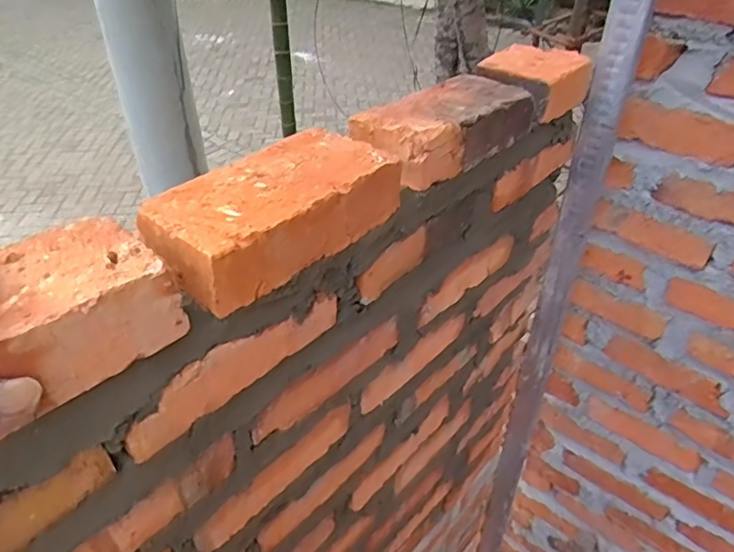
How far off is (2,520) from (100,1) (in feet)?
5.696

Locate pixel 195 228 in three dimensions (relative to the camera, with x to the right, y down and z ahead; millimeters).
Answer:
(-93, -26, 308)

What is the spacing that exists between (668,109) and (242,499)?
53.3cm

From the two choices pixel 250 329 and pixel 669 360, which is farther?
pixel 669 360

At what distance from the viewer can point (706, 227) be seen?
598 millimetres

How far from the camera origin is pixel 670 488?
0.782m

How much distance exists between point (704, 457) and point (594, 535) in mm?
285

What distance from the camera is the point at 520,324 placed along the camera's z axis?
27.47 inches

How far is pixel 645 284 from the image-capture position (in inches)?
26.57

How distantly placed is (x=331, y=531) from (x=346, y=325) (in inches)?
9.55

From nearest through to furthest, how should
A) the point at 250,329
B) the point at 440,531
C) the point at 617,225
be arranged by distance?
the point at 250,329, the point at 617,225, the point at 440,531

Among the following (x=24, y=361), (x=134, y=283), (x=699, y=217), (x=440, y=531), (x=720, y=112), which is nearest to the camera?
(x=24, y=361)

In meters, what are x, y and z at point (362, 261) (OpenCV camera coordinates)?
(-0.003, -0.010, 0.392)

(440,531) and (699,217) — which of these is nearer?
(699,217)

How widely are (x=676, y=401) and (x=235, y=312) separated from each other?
62.4cm

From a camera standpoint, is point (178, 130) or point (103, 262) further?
point (178, 130)

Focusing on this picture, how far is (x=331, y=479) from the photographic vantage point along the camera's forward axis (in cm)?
49.7

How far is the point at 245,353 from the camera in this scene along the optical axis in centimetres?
33.9

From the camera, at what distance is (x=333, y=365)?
16.66 inches

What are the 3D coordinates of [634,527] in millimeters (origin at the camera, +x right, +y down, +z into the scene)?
(404, 380, 858)

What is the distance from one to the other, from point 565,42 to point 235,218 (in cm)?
41.8

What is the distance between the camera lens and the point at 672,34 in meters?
0.538

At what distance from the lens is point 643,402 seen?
2.461ft
